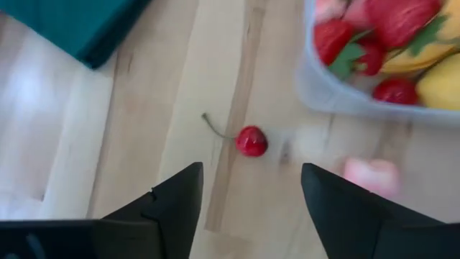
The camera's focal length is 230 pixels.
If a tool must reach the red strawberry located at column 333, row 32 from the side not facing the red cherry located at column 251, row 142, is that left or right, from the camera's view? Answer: right
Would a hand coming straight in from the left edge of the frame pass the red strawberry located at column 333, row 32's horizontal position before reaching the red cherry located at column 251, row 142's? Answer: no
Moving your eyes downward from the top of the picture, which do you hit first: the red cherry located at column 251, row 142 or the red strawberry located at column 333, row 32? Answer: the red strawberry
